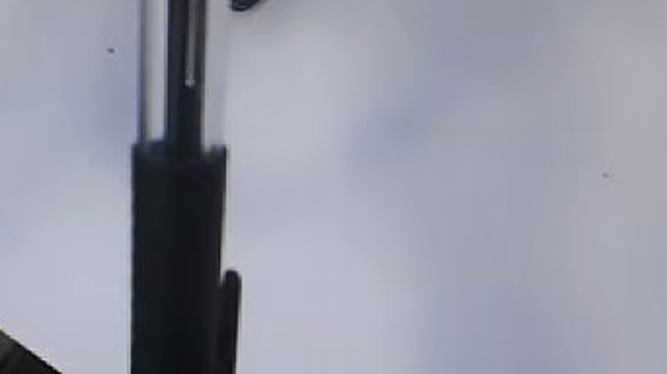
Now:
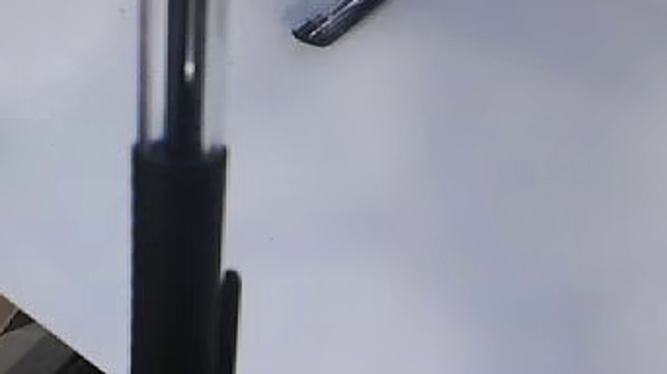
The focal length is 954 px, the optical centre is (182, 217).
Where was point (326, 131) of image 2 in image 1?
[248, 97]
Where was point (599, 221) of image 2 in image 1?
[521, 180]
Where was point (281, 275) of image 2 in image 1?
hidden
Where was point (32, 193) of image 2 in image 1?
out of view
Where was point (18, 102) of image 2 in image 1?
out of view
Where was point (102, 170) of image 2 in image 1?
[22, 143]
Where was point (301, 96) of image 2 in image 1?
[221, 61]
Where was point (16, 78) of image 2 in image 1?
out of view
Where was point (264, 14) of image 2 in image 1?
out of view
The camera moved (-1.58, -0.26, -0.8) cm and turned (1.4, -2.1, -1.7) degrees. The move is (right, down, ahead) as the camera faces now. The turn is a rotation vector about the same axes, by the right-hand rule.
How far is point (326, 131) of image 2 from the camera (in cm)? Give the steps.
Same point in image 1: (248, 97)
Lens distortion: small
With the camera's turn undone = (248, 97) rotated by (-1.4, 2.1, 1.7) degrees = (286, 123)
Disparity in x = 286 − 326 = -40 px
Pixels from centre = 286 − 182 = 104 px
Depth = (focal length × move right − pixels from centre × move ahead) / disparity = (954 × (-1.58) − 104 × (-0.8)) / (-40) = (-1507.32 − (-83.2)) / (-40) = -1424.12 / (-40) = 35.6 cm
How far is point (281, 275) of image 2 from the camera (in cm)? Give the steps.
Same point in image 1: hidden, so can't triangulate
Depth by eye ≈ 36.6 cm
